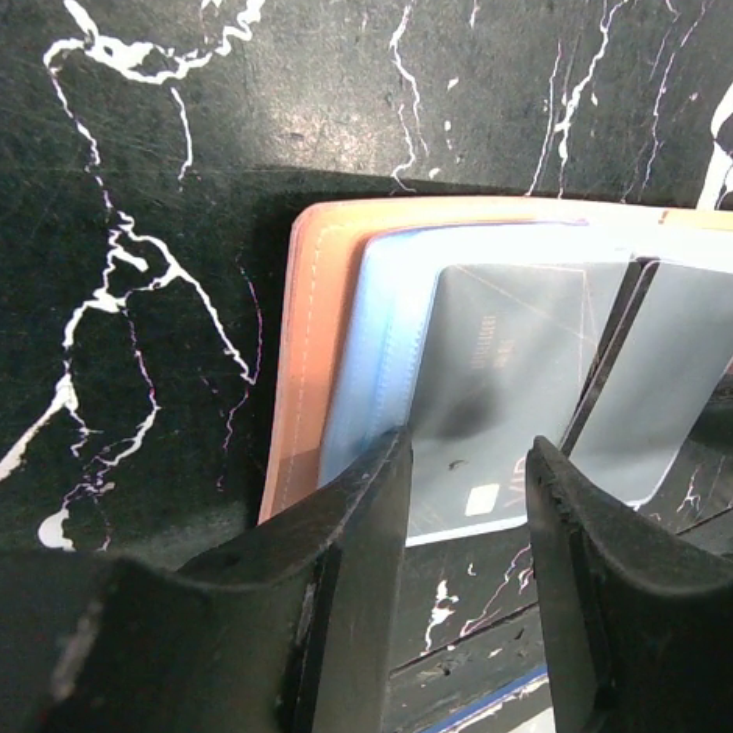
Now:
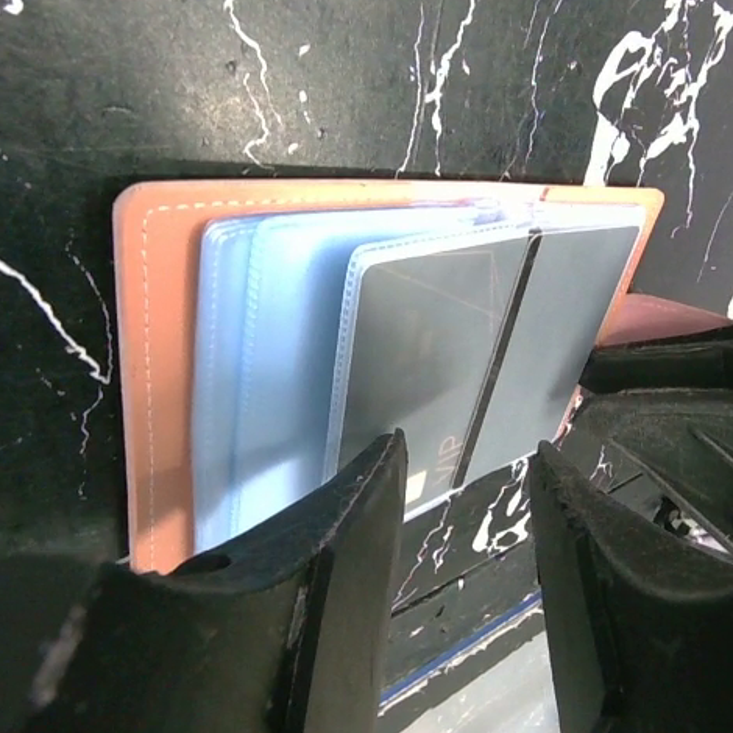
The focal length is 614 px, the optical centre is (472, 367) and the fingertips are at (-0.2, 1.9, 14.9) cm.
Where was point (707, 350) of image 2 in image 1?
out of view
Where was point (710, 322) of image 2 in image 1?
out of view
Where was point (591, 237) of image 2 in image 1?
[718, 277]
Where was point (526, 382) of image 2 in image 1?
[628, 414]
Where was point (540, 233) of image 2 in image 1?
[656, 261]
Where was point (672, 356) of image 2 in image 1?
out of view
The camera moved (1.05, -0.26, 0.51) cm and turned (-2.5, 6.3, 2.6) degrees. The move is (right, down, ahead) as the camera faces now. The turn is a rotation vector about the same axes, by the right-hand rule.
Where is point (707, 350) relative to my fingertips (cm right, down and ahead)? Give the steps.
Same point in image 1: out of view, so can't triangulate
Depth ~ 20.1 cm
Right of the camera = (x - centre x) * depth / focal length = (707 - 472) * 20.1 / 614 = 7.7 cm
Down from the camera = (y - centre y) * depth / focal length = (350 - 367) * 20.1 / 614 = -0.6 cm
From the fingertips = (right, down, depth) - fingertips = (7.7, -0.6, 20.1) - (-0.2, 1.9, 14.9) = (7.9, -2.5, 5.2) cm
Would closing now pinch that exact spot? no
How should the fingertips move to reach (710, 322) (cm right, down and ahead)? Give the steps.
Same point in image 1: out of view, so can't triangulate
Depth ~ 21.9 cm
Right of the camera = (x - centre x) * depth / focal length = (710 - 472) * 21.9 / 614 = 8.5 cm
Down from the camera = (y - centre y) * depth / focal length = (322 - 367) * 21.9 / 614 = -1.6 cm
From the fingertips = (right, down, depth) - fingertips = (8.5, -1.6, 21.9) - (-0.2, 1.9, 14.9) = (8.7, -3.5, 7.0) cm
Would closing now pinch that exact spot? no
